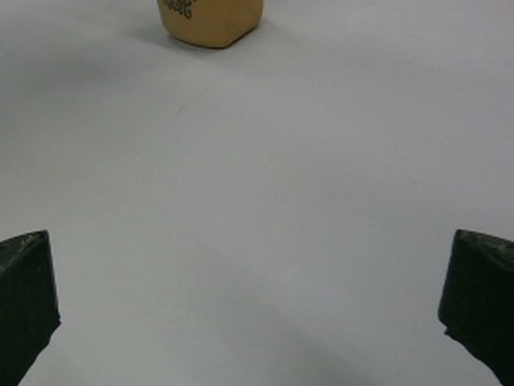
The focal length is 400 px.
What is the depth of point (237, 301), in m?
0.17
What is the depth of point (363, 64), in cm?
26.0
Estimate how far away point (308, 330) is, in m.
0.15
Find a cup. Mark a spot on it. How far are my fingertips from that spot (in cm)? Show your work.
Where the fingertips would meet: at (241, 248), depth ~ 11.2 cm
Cup: at (210, 19), depth ~ 28.5 cm
Forward = object depth - fingertip depth = 28.5 - 11.2 = 17.3 cm
Right of the fingertips ~ -0.9 cm
Down from the fingertips ~ -15.3 cm
Straight-line distance = sqrt(forward**2 + right**2 + down**2) = sqrt(17.3**2 + (-0.9)**2 + (-15.3)**2) = 23.1 cm
